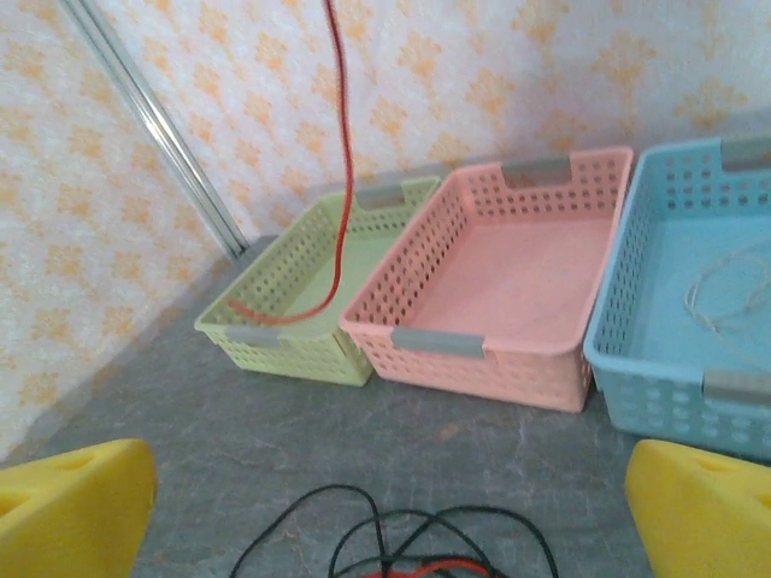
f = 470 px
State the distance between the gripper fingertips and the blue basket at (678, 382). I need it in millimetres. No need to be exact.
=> 230 mm
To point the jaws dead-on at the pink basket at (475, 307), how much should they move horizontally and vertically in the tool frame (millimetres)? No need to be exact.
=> right by 89 mm / down by 166 mm
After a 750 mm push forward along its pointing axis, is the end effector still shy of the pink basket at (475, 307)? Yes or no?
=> no
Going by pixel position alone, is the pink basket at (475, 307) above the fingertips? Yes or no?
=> yes
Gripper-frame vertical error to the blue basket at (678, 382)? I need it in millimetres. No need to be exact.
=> down by 89 mm
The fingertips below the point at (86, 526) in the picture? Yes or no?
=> no
